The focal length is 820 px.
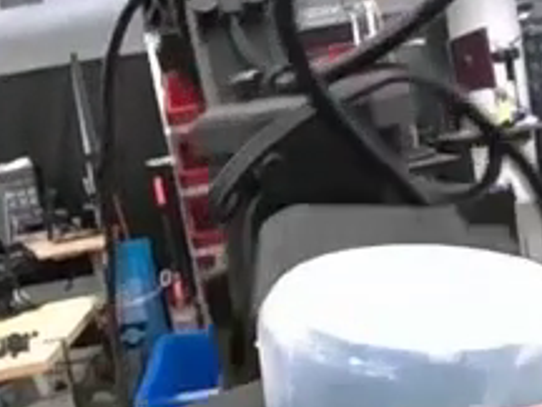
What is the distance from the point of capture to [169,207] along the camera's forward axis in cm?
378.0

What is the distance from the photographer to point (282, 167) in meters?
0.22

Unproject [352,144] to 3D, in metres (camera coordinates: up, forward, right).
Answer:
(0.016, 0.228, 0.023)

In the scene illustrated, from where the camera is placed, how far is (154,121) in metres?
3.84

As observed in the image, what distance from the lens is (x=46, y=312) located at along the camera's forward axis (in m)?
2.20

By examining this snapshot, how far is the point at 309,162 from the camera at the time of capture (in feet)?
0.73

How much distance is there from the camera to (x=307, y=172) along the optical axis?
22.2 centimetres

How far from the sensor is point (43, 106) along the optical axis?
4499 millimetres

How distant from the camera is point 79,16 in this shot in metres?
4.80

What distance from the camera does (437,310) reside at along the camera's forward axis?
0.285ft
